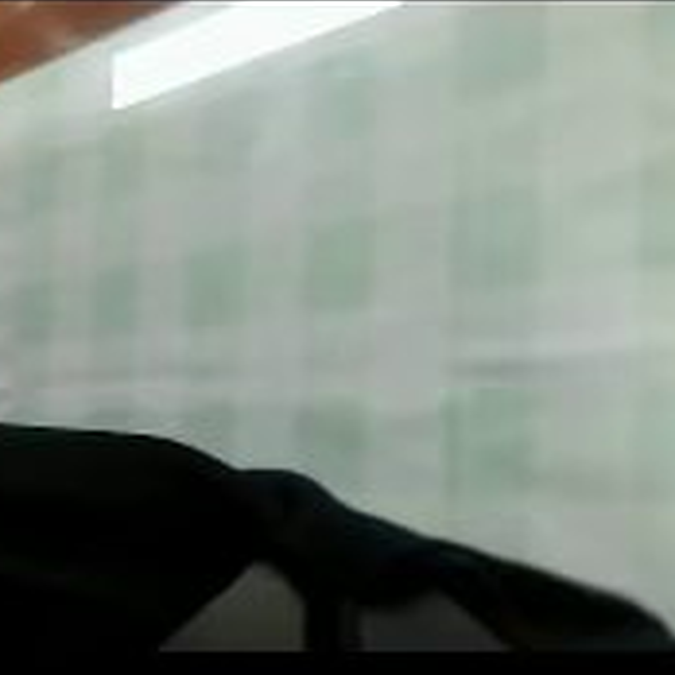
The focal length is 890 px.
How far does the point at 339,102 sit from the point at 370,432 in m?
0.162

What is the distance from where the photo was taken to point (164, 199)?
50.5cm

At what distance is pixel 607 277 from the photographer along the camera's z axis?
0.349 metres

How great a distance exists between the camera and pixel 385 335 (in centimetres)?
40.6

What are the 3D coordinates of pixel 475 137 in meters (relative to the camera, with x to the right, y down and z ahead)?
(0.060, -0.087, 0.392)

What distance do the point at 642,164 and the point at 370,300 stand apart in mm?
131

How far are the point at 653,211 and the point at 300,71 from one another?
0.653ft

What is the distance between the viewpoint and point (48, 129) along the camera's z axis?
1.897ft

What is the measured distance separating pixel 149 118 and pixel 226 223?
96 mm

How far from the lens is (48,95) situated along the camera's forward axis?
0.578m

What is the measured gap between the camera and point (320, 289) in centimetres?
43.3

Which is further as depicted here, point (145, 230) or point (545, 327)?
point (145, 230)

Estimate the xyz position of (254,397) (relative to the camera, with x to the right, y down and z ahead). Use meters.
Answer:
(-0.042, 0.031, 0.449)

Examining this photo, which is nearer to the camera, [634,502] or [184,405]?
[634,502]

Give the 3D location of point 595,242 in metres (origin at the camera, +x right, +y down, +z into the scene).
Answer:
(0.101, -0.037, 0.354)

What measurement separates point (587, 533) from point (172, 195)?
0.294 metres

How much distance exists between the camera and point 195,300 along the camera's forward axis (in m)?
0.483

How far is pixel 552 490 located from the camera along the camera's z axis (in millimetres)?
348

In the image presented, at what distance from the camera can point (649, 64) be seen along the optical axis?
35.1cm

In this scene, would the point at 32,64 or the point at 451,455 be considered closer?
the point at 451,455

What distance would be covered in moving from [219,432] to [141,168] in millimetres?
168
